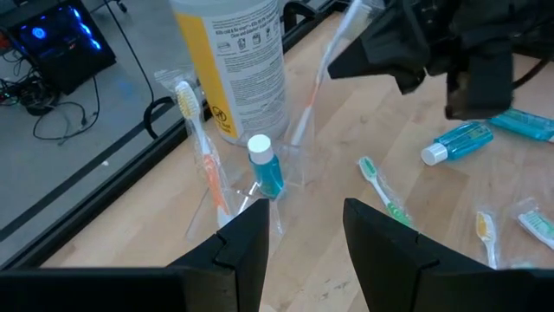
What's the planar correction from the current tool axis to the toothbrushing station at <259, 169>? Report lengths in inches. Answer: It's 1.2 in left and 2.1 in down in the gripper's frame.
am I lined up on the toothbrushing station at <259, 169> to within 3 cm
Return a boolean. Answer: false
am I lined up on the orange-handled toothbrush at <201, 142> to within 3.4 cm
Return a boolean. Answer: false
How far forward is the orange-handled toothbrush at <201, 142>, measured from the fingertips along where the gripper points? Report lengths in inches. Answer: Still 5.5 in.
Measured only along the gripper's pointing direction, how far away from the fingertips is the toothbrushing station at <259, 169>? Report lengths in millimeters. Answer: About 169 mm along the axis.
